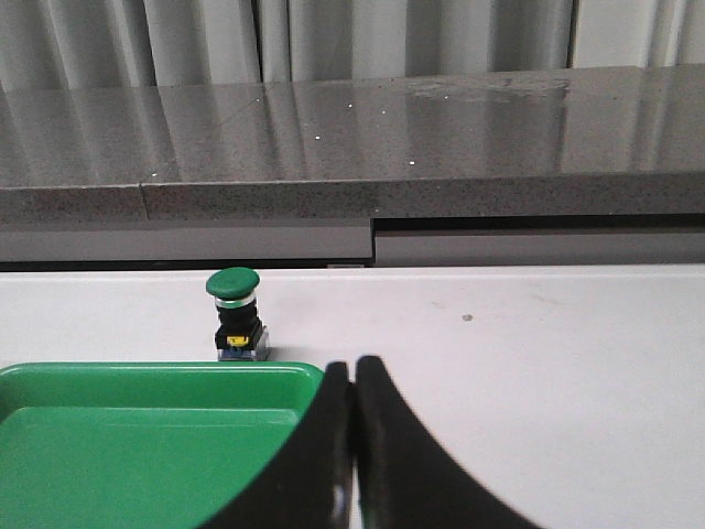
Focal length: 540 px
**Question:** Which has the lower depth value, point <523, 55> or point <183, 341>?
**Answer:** point <183, 341>

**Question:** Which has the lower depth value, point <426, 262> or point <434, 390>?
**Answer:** point <434, 390>

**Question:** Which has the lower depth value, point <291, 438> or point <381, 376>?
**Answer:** point <291, 438>

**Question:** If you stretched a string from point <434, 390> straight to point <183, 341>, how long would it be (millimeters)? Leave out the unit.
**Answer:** 216

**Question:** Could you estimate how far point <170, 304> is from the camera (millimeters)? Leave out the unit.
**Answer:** 518

